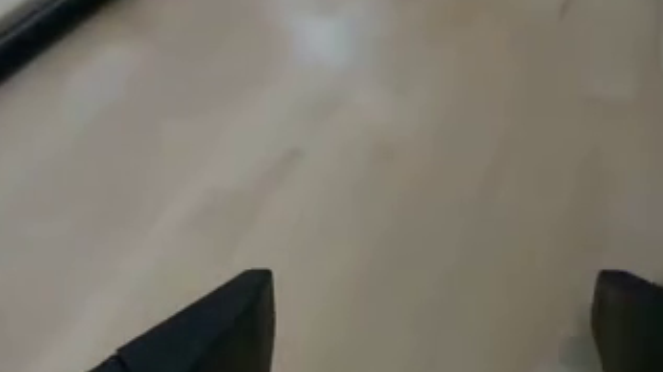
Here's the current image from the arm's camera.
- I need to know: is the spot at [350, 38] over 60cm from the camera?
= no
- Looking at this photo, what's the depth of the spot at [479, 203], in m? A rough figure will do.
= 0.25
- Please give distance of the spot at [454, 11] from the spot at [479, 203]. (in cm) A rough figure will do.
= 16
